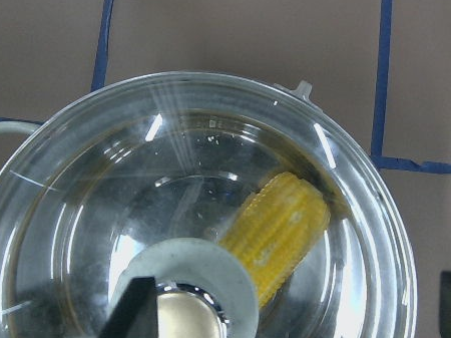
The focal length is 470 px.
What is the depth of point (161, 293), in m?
0.197
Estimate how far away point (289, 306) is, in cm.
34.4
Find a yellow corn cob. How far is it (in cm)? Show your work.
Position in the image: (277, 226)
Opposite edges: (241, 210), (302, 258)
Span in pixels = √((302 − 241)² + (258 − 210)²) = 78 px
Actual span ≈ 5.2 cm
Depth = focal length × actual span ÷ span in pixels = 470 × 5.2 ÷ 78 = 31.3 cm
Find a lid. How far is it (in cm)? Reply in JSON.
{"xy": [156, 157], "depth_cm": 34.5}
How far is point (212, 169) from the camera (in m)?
0.353
